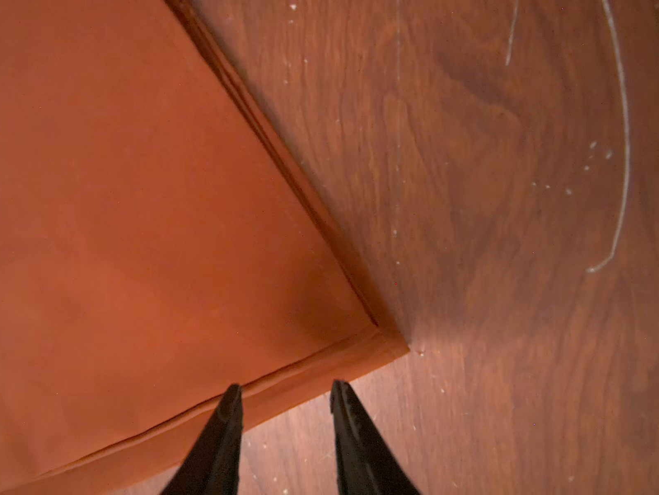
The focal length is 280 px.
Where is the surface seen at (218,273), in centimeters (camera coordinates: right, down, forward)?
(-5.4, 1.1, 12.7)

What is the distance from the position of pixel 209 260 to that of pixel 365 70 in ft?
0.337

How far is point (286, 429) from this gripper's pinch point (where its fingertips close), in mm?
57

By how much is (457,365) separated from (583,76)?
113 mm

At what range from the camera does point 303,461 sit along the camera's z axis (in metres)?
0.141

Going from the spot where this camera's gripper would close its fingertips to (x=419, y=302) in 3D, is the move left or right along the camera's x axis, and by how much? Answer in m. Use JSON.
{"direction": "right", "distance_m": 0.050}

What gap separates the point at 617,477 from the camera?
0.437ft

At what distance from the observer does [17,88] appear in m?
0.119

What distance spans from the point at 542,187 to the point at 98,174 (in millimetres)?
195

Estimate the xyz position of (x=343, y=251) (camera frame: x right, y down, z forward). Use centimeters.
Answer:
(0.5, 0.1, 12.5)

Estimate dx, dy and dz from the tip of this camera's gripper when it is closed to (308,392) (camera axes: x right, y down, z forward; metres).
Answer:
(0.001, 0.016, 0.040)

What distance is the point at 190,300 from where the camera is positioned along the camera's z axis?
0.129 metres

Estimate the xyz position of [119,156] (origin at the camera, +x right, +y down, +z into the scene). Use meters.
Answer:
(-0.102, -0.041, 0.121)

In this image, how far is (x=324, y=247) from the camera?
4.91 inches

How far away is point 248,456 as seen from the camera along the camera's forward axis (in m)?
0.142

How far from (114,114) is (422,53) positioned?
0.453 feet

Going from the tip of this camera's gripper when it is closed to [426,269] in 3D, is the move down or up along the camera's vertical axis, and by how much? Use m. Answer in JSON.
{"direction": "up", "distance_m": 0.041}

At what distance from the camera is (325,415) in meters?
0.136

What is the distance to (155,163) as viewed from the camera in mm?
121

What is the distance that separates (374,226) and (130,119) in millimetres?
122

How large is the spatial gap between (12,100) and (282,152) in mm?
143

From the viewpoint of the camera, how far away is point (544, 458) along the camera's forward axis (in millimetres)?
134
